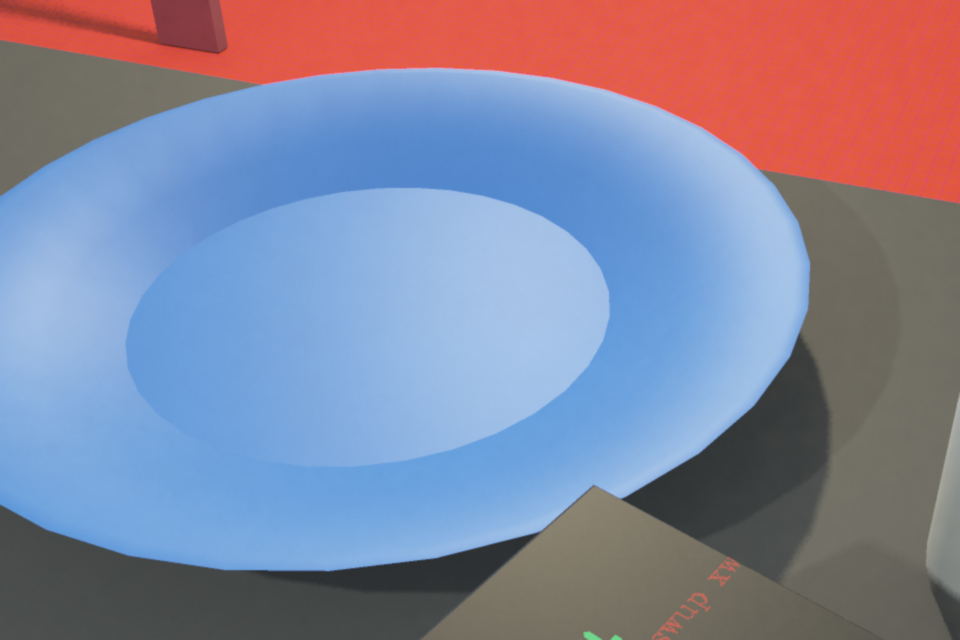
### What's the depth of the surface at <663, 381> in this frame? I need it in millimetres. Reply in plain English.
It's 232 mm away.

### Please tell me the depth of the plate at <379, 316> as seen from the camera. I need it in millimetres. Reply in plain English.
Somewhere near 270 mm.

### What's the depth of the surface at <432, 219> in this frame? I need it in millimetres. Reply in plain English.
That's 302 mm.

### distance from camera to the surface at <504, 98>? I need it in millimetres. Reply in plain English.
Maybe 328 mm.

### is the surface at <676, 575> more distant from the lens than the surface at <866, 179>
nope

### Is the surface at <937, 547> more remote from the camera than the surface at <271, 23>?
nope

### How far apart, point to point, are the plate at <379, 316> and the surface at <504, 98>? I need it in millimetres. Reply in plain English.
Around 87 mm, point to point.

